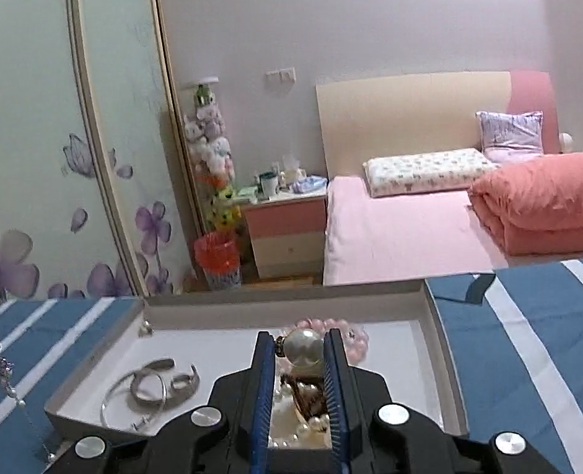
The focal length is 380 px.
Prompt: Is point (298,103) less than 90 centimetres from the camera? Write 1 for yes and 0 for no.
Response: 0

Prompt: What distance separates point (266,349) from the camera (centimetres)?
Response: That's 10.9 centimetres.

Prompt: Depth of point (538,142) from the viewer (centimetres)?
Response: It's 182.1 centimetres away.

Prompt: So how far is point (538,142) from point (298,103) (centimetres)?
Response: My estimate is 143.0 centimetres.

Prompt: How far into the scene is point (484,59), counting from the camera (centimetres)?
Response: Somewhere near 188.3 centimetres.

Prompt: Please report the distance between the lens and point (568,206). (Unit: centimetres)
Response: 91.7 centimetres.

